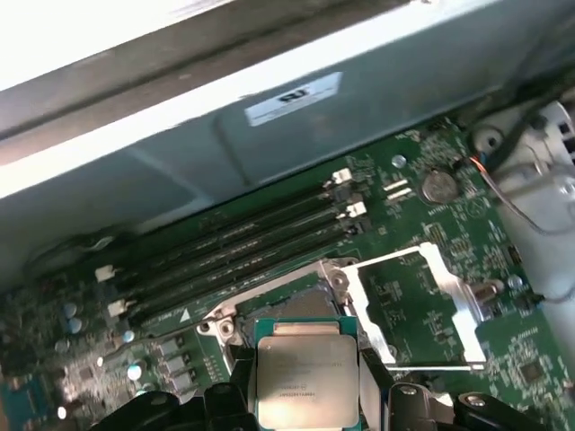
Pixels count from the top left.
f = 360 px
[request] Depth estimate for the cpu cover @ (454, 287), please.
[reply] Approximately 6.2 inches
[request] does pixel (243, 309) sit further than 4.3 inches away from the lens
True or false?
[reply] True
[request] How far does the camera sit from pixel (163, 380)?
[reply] Approximately 8.1 inches
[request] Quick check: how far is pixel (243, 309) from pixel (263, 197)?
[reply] Approximately 2.7 inches
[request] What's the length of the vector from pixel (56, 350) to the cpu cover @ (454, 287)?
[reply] Approximately 8.7 inches
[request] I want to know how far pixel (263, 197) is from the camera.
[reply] Approximately 8.5 inches
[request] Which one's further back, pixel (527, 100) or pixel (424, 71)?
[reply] Pixel (527, 100)
